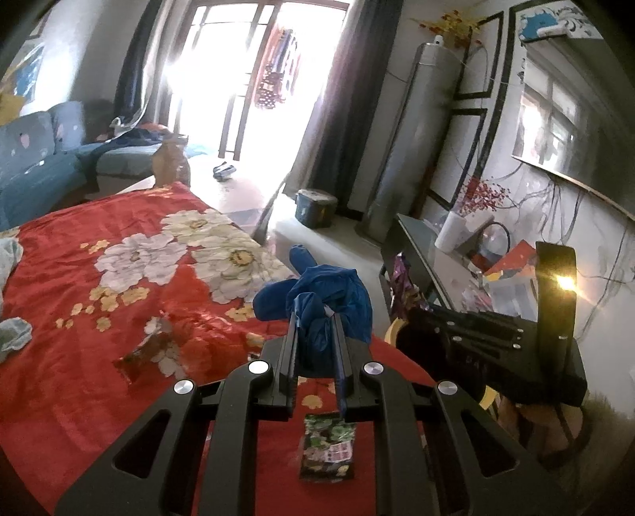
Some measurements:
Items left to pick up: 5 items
Input: Between the point at (x=330, y=302) and the green packet at (x=330, y=449), how far is it? Use inches. A rough figure will do. Answer in JSON.
Output: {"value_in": 6}
Input: How far does the point at (x=330, y=302) lie from the point of view of this shot? Use inches. A rough figure will do. Answer in JSON.
Output: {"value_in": 5}
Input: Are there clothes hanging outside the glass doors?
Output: Yes, some clothes are hanging in the bright area beyond the doors.
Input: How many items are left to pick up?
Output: There are 5 items left to pick up.
Input: How far away from the viewer does pixel (x=143, y=217) sit? Use inches. A rough figure will do. Answer in JSON.
Output: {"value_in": 16}
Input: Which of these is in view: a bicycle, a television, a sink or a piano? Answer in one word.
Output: Television
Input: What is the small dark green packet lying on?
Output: It is lying on the red floral bedspread.
